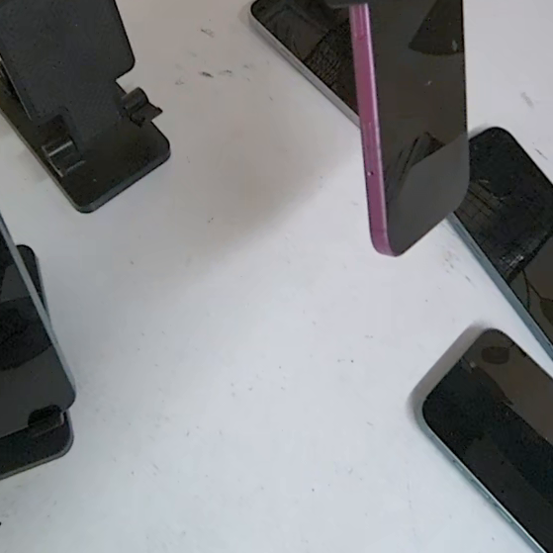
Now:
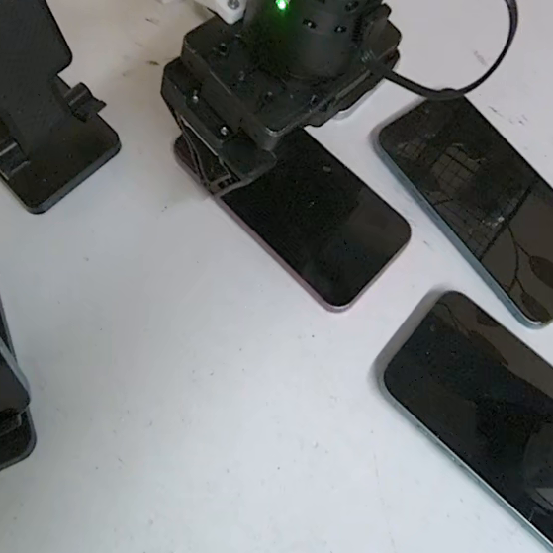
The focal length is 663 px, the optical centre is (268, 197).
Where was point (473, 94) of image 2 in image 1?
[519, 134]
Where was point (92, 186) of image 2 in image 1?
[140, 191]
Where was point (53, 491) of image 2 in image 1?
[89, 492]
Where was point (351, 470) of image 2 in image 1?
[385, 498]
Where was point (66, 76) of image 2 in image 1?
[124, 81]
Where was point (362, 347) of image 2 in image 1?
[400, 376]
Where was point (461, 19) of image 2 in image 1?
[510, 59]
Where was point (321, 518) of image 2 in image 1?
[352, 544]
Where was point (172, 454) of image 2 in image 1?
[208, 466]
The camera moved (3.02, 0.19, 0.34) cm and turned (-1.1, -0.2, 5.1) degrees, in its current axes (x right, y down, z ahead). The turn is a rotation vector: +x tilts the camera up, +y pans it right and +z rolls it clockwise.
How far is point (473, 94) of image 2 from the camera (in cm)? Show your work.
Match in image 1: (519, 134)
Lens distortion: small, but non-square pixels can throw off triangulation
Depth ≈ 44.8 cm
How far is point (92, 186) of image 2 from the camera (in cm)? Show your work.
Match in image 1: (140, 191)
Lens distortion: small
Without the rotation = (140, 191) rotated by (1.1, 0.2, -5.1) degrees = (142, 190)
Parallax in x = 142 − 92 = 50 px
Pixels from centre = 142 − 268 = -126 px
Depth = (focal length × move right − pixels from centre × move ahead) / parallax = (663 × 3.02 − (-126) × 0.34) / 50 = (2002.26 − (-42.84)) / 50 = 2045.1 / 50 = 40.9 cm
